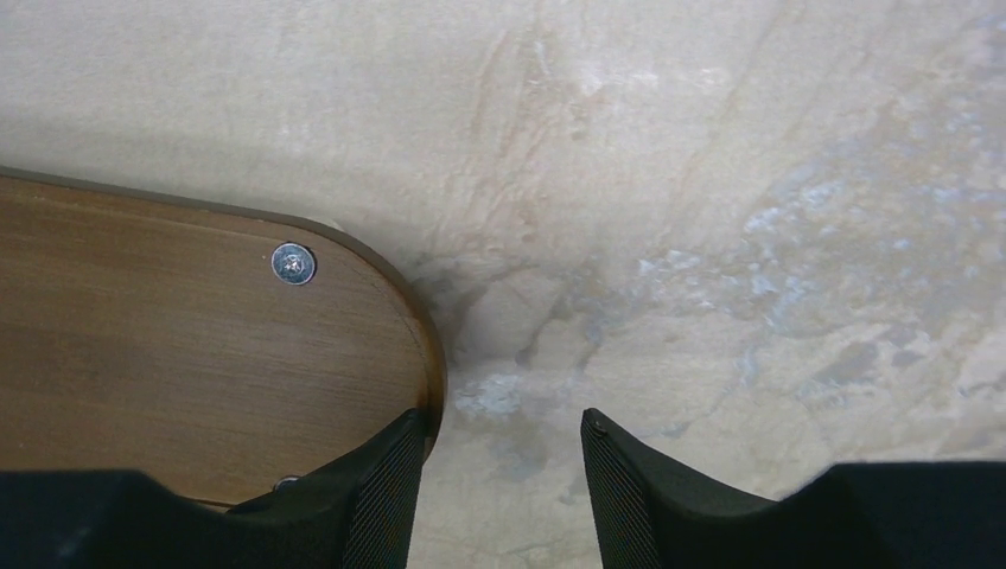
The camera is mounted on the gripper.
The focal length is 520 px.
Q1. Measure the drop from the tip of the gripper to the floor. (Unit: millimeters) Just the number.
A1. 33

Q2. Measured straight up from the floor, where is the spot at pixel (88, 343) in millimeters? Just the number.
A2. 23

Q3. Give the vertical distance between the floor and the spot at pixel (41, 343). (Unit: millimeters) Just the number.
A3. 23

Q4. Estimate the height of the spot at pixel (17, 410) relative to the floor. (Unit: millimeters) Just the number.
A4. 22

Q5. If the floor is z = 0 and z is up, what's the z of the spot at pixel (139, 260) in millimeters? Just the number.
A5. 24

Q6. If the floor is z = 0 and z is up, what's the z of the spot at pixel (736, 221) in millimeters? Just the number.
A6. 0

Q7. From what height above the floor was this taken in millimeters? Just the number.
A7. 160

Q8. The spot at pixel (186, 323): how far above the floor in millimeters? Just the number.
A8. 23

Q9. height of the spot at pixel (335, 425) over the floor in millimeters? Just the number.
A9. 24

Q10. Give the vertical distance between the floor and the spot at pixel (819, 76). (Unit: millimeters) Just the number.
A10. 0

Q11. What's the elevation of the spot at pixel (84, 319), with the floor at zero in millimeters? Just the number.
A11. 23

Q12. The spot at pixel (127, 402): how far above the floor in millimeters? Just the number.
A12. 23

